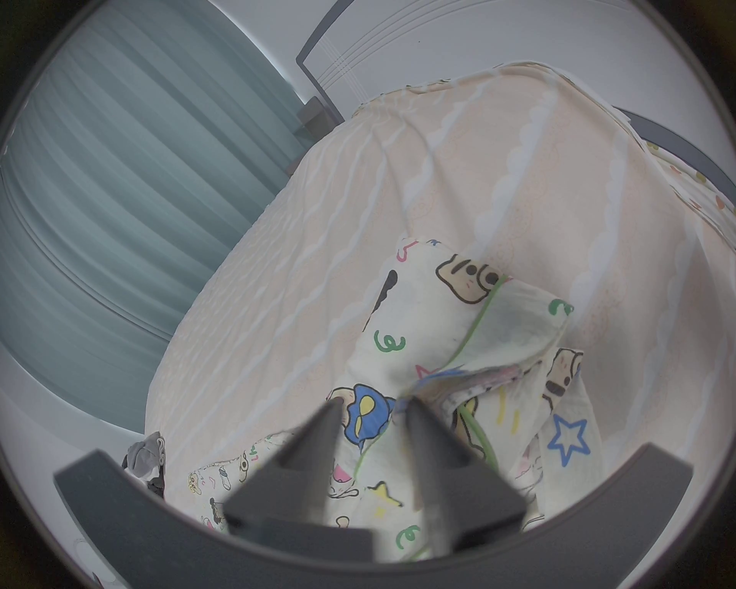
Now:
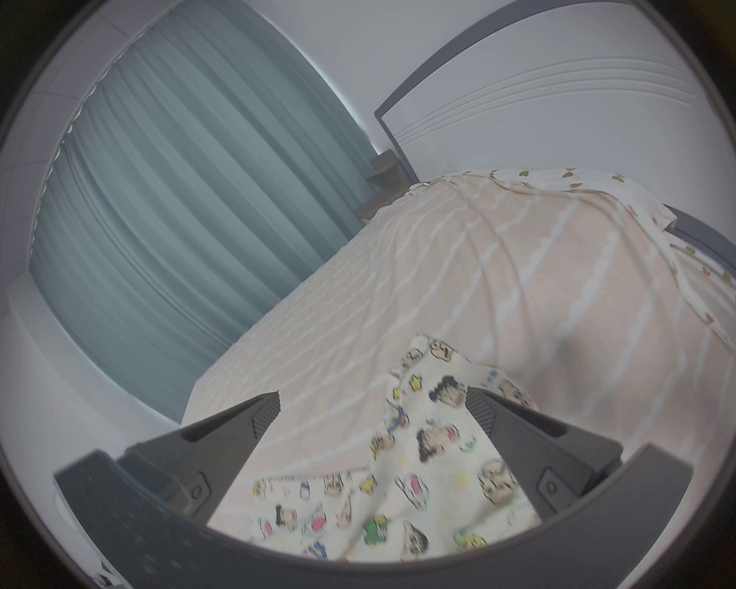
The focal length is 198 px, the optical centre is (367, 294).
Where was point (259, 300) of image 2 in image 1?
[192, 277]
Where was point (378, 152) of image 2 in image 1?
[304, 102]
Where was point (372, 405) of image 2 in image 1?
[276, 356]
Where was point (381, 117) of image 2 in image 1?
[302, 63]
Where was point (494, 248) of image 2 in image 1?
[400, 131]
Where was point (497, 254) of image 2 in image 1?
[403, 134]
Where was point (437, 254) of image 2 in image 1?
[344, 166]
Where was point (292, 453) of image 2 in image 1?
[214, 432]
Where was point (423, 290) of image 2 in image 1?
[330, 210]
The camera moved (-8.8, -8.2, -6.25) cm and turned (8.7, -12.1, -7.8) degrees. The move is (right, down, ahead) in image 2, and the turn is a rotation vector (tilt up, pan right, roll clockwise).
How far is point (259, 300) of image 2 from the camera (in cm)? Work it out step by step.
Match in image 1: (192, 277)
Lens distortion: too large to triangulate
Estimated depth ≈ 128.0 cm
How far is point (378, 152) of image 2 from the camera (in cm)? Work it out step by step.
Match in image 1: (304, 102)
Lens distortion: too large to triangulate
Estimated depth ≈ 110.7 cm
